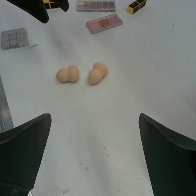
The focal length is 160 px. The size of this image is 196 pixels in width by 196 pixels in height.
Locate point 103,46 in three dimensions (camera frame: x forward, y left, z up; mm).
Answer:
(458, -16, 146)

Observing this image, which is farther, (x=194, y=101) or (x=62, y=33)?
(x=62, y=33)

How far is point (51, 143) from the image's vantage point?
33.1 cm

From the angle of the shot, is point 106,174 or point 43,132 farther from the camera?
point 106,174

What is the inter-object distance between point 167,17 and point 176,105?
0.324m

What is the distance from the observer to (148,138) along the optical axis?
4.80 inches

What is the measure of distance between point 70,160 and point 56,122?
8.6cm

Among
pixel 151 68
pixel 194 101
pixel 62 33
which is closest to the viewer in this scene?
pixel 194 101

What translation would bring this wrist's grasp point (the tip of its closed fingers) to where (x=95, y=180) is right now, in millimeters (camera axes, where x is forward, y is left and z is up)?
(149, 2, -137)

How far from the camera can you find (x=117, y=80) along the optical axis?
40.5cm

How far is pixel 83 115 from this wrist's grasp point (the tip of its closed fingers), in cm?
21.3

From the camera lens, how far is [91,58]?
17.24 inches

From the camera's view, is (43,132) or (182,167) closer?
(182,167)

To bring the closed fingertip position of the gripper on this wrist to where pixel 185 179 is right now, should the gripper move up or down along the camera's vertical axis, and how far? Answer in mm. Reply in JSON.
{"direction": "down", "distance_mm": 17}

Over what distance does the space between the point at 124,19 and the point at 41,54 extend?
11.24 inches

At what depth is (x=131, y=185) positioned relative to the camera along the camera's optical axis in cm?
29.5

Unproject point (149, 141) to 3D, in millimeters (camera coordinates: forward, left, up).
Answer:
(121, -39, -34)

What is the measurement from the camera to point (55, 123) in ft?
1.150

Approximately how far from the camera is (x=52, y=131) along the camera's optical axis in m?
0.342

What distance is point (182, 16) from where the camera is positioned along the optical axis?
527 millimetres

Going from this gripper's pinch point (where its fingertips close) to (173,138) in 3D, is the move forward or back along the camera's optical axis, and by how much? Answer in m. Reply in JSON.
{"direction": "back", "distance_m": 0.060}

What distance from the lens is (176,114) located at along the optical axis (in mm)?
363

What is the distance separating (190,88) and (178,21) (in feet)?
0.848

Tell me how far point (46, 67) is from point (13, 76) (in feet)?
0.277

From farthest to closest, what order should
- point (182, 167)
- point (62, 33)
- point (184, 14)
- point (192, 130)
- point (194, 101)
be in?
point (184, 14), point (62, 33), point (194, 101), point (192, 130), point (182, 167)

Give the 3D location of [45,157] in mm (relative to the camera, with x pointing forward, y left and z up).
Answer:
(317, 105, -118)

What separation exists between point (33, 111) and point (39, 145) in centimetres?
25.8
